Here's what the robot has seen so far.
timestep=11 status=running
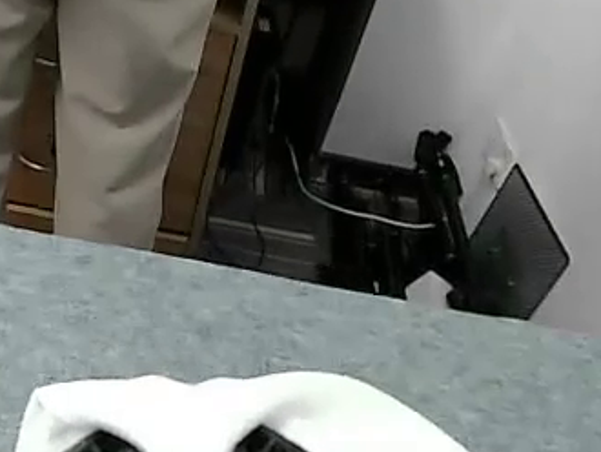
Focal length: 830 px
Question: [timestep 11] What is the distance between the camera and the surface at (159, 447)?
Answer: Close to 4.8 inches.

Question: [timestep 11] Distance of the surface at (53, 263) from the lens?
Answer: Depth: 25.2 inches.

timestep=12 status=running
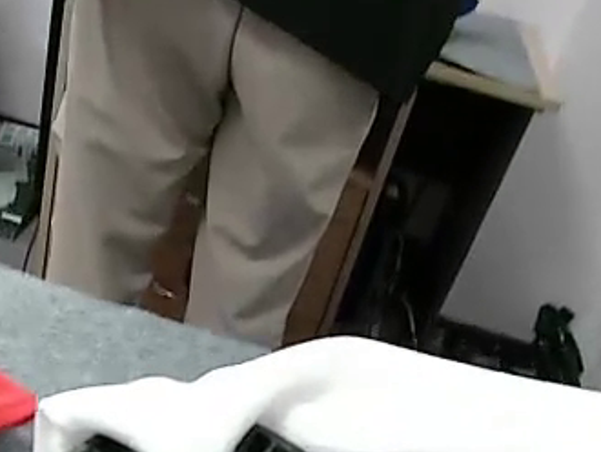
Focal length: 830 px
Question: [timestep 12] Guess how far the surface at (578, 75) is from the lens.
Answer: It's roughly 61.4 inches from the lens.

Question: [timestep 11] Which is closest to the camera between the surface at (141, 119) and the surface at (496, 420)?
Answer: The closer one is the surface at (496, 420).

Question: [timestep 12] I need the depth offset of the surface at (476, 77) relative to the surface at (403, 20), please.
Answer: Roughly 22.0 inches.

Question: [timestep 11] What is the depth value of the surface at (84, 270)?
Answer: 25.2 inches.

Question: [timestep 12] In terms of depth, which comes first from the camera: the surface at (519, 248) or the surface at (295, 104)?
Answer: That's the surface at (295, 104).

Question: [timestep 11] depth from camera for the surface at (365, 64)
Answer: It's roughly 61.3 inches from the lens.

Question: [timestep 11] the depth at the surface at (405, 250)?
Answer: Estimated at 63.6 inches.

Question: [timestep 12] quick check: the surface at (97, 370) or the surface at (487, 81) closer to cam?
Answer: I'd say the surface at (97, 370).

